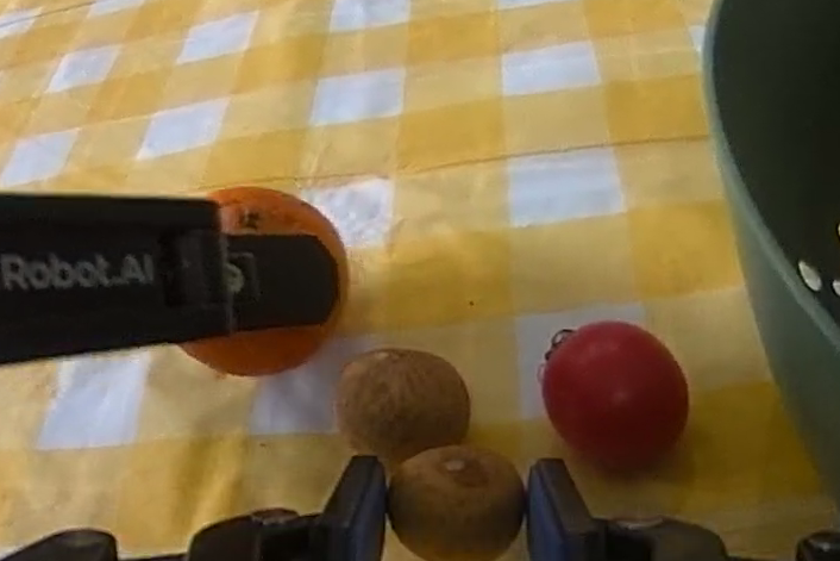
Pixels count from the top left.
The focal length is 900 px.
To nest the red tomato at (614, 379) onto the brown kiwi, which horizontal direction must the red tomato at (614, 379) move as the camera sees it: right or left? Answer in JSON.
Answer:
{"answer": "left"}
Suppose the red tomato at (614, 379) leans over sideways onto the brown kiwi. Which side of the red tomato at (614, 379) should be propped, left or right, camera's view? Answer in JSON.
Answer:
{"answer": "left"}
